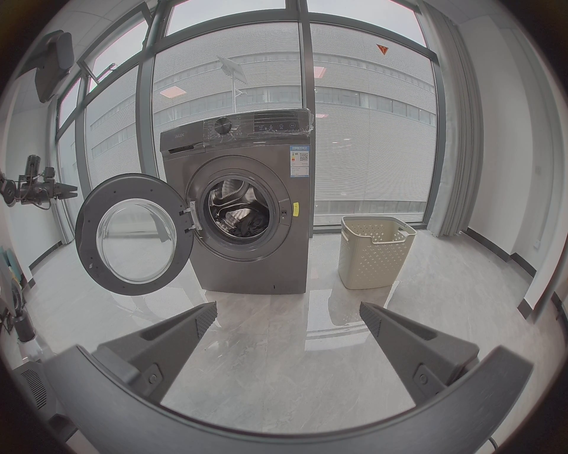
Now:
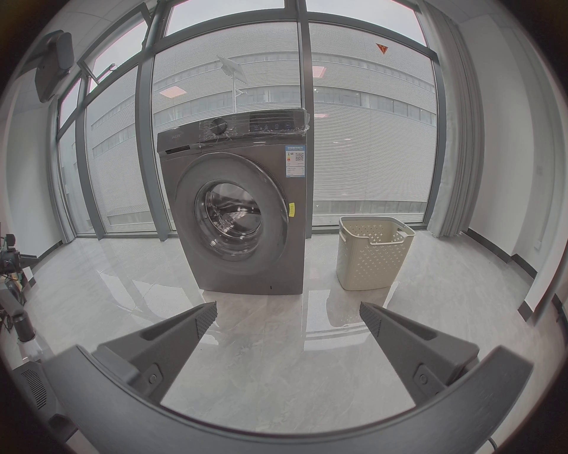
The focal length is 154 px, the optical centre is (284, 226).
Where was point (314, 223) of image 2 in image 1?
[315, 222]
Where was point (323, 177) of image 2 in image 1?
[322, 177]
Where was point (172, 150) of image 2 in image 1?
[175, 149]
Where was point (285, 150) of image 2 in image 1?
[290, 150]
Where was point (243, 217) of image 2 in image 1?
[246, 216]
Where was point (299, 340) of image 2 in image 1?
[303, 339]
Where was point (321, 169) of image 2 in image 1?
[319, 169]
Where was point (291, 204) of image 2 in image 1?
[295, 204]
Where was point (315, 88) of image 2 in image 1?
[315, 88]
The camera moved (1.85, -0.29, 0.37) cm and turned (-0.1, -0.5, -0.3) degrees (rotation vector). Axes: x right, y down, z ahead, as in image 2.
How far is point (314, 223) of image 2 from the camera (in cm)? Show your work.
Match in image 1: (315, 222)
Lens distortion: small
With the camera's turn undone = (315, 222) rotated by (0.1, 0.5, 0.3) degrees = (316, 222)
Disparity in x = 316 - 314 = 2 px, too small to triangulate
Estimated depth: about 142.5 cm
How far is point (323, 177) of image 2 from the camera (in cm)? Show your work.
Match in image 1: (322, 177)
Lens distortion: small
With the camera's turn undone = (322, 177) rotated by (0.1, 0.5, 0.3) degrees = (324, 177)
Disparity in x = 324 - 323 = 1 px, too small to triangulate
Estimated depth: about 122.6 cm
